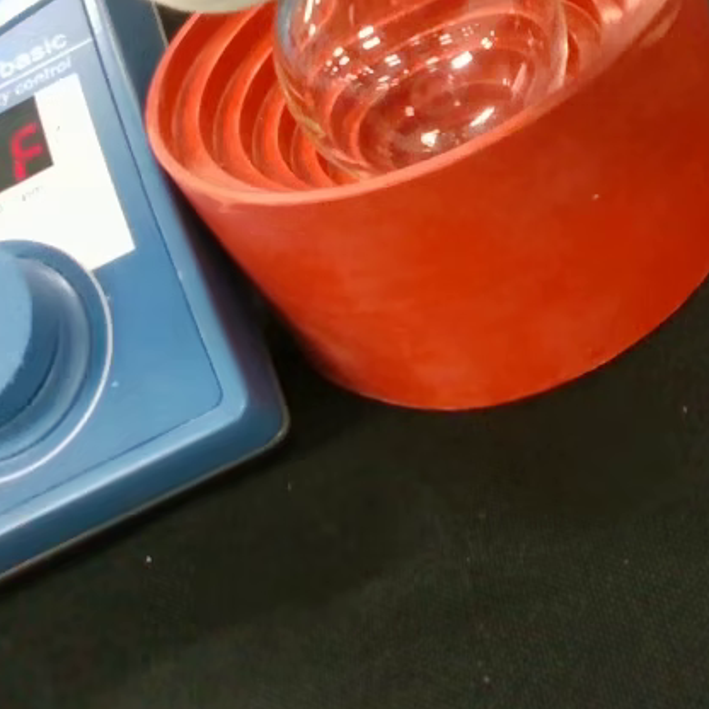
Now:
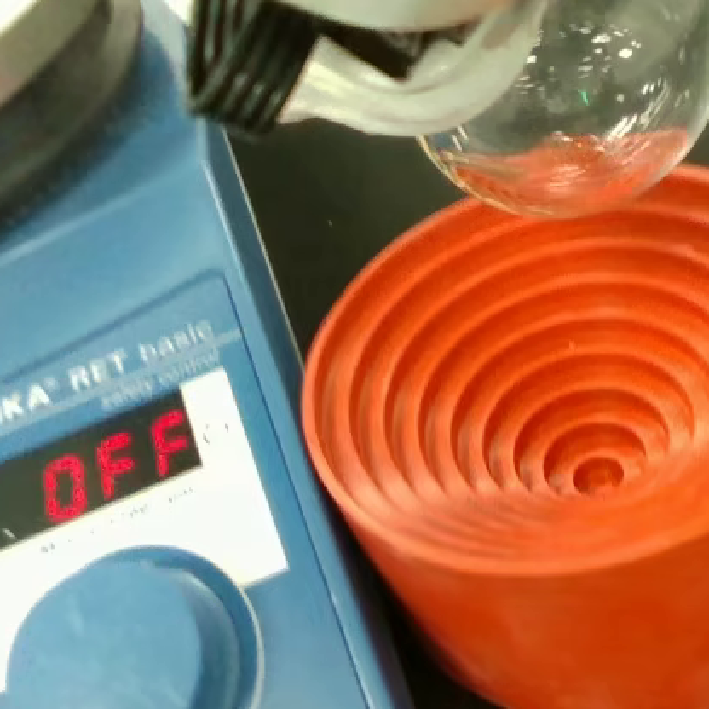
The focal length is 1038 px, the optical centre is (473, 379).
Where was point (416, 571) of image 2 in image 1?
[242, 225]
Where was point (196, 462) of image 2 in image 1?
[49, 162]
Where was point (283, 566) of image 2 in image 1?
[131, 248]
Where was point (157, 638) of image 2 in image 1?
out of view
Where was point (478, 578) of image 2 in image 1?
[292, 212]
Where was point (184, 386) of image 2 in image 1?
[38, 93]
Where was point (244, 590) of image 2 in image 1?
[93, 274]
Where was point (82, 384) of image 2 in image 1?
out of view
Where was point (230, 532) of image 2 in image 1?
[80, 222]
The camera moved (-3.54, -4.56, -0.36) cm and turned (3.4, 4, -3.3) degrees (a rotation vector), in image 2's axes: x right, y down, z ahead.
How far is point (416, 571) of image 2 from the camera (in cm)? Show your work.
Match in image 1: (242, 225)
Lens distortion: small
Without the rotation = (242, 225) rotated by (-3.4, -4, 3.3) degrees = (174, 270)
Shift in y = 270 - 571 = -301 px
Pixels from centre = 270 - 379 = -109 px
Depth = (focal length · move down - pixels from centre · move ahead) / shift = (1038 · (-4.56) - (-109) · (-0.36)) / (-301) = (-4733.28 - 39.24) / (-301) = -4772.52 / (-301) = 15.9 cm
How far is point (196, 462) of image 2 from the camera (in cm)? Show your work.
Match in image 1: (49, 162)
Lens distortion: small
Without the rotation = (49, 162) rotated by (-3.4, -4, 3.3) degrees = (-21, 193)
Shift in y = 193 - 462 = -269 px
Pixels from centre = 193 - 379 = -186 px
Depth = (focal length · move down - pixels from centre · move ahead) / shift = (1038 · (-4.56) - (-186) · (-0.36)) / (-269) = (-4733.28 - 66.96) / (-269) = -4800.24 / (-269) = 17.8 cm
